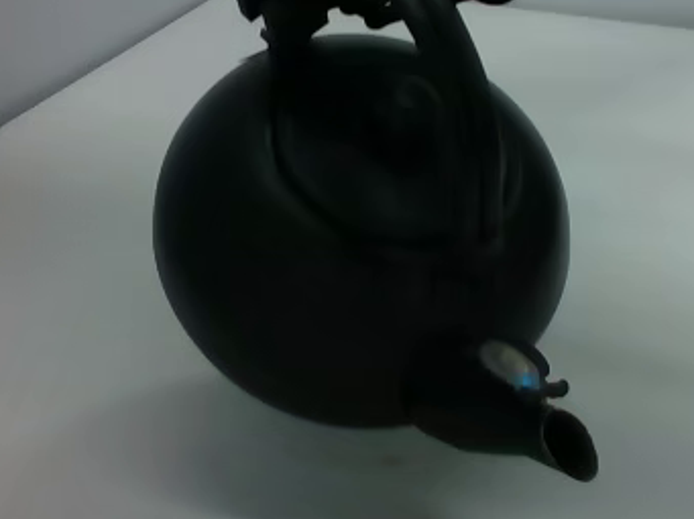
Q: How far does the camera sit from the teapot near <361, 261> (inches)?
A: 13.6 inches
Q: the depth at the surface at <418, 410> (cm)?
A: 34.6 centimeters
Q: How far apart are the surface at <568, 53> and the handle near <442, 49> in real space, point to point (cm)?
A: 48.9 centimeters
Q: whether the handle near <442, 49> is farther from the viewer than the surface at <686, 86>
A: no
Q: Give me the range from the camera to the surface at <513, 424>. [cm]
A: 32.2 centimeters
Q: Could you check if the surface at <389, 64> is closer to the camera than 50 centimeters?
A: yes
